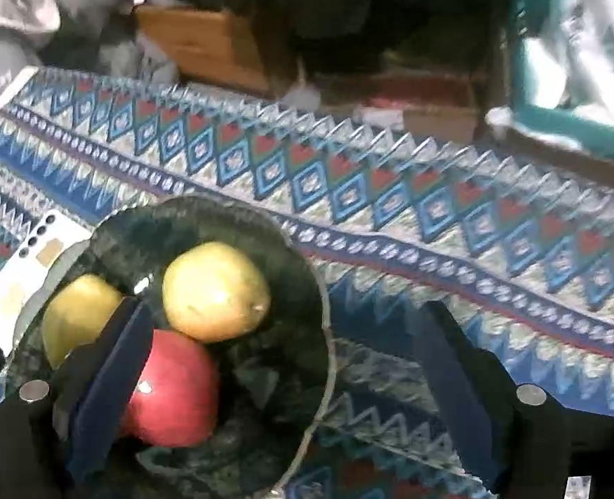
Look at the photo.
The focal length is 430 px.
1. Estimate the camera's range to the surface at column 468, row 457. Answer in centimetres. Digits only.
7.1
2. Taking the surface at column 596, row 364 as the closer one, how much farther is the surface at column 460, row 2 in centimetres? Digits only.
21.5
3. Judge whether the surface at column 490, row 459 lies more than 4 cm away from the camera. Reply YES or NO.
YES.
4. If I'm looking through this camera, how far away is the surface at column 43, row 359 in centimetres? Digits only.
27.6
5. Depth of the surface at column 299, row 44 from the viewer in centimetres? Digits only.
80.6
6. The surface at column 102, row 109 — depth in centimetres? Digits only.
40.8
